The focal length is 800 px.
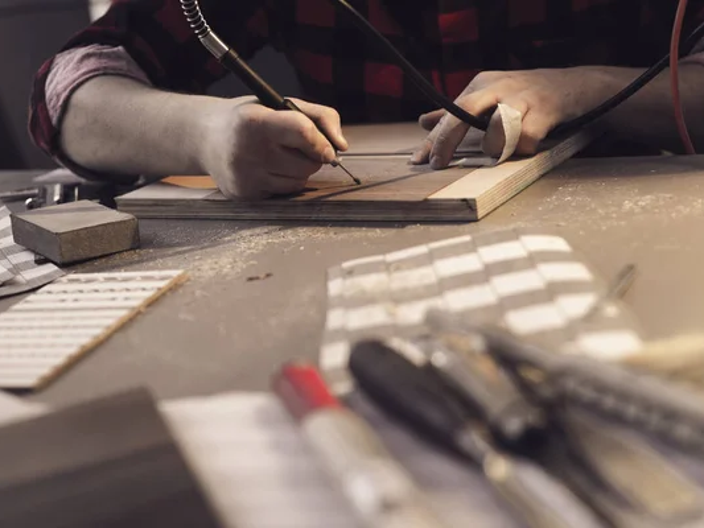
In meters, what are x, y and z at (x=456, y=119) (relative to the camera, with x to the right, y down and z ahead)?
(0.12, -0.16, 0.90)

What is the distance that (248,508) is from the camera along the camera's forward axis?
34 cm

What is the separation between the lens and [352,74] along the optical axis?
138 centimetres

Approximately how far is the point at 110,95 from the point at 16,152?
1.33m

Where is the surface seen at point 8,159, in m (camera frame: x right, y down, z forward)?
(-0.97, -0.30, 2.26)

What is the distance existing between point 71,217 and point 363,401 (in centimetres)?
50

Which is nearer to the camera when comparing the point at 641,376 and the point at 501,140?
the point at 641,376

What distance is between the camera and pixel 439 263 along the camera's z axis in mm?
588

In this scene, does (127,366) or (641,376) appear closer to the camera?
(641,376)

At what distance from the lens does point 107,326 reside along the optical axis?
0.58 meters

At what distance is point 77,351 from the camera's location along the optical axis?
54 centimetres

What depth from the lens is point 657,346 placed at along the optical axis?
0.41m

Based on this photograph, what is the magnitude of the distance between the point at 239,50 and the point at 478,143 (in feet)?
1.93

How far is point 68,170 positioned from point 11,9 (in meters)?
1.02

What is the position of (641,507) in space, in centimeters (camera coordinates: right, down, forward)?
(11, 9, 30)

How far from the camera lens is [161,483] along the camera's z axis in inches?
13.1

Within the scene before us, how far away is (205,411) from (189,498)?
10 centimetres

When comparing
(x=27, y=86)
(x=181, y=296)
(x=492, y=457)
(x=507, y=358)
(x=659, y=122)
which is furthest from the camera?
(x=27, y=86)

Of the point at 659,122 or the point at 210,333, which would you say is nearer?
the point at 210,333

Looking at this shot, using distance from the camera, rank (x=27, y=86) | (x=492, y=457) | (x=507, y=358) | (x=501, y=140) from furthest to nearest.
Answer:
(x=27, y=86)
(x=501, y=140)
(x=507, y=358)
(x=492, y=457)

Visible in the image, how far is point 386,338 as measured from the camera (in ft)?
1.58

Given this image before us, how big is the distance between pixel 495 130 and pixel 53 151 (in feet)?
2.17

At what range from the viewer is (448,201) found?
0.76 metres
